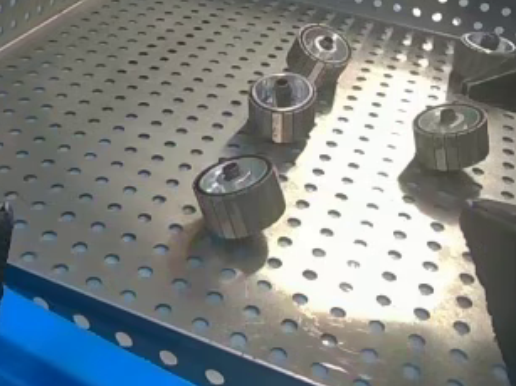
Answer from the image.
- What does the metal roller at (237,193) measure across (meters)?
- Roughly 0.034m.
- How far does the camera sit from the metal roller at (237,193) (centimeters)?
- Roughly 27.4cm.
